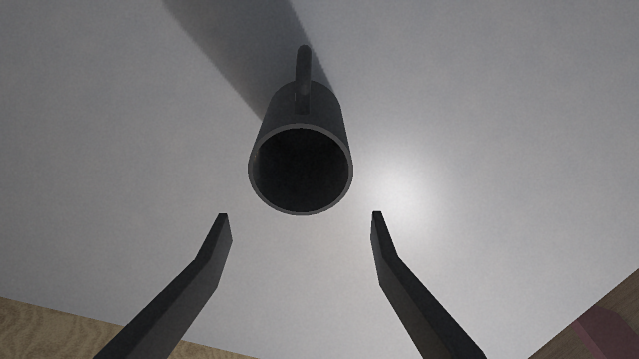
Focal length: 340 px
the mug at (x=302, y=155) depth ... 316 mm
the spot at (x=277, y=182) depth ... 259 mm
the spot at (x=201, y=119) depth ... 313 mm
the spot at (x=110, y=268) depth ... 405 mm
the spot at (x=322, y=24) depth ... 274 mm
